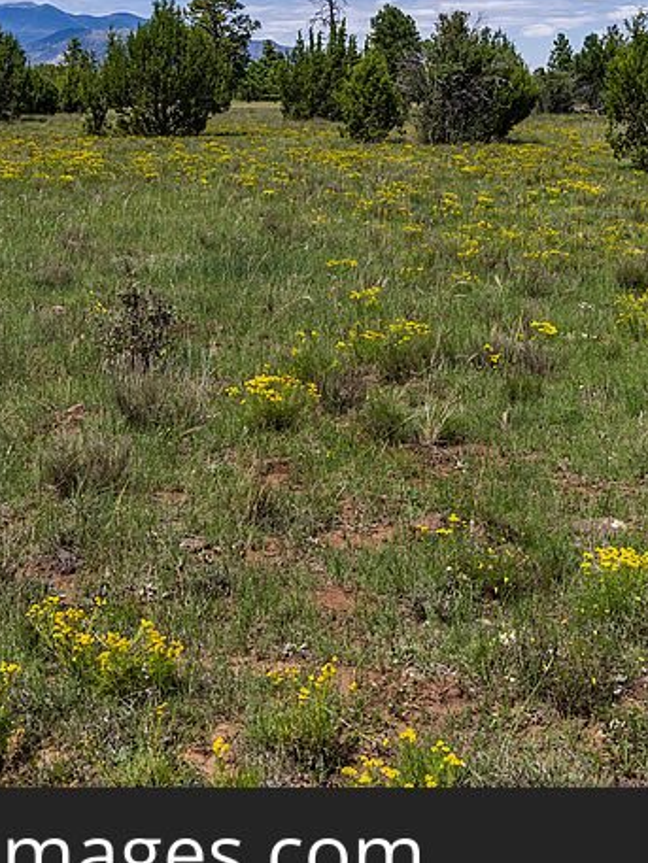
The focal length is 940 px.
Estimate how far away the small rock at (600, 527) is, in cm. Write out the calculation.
Edges: (573, 532), (628, 526)
Real span ≈ 30.4 cm
Apparent span = √((628 − 573)² + (532 − 526)²) = 55 px
Depth = focal length × real span ÷ apparent span = 940 × 30.4 ÷ 55 = 519.6 cm
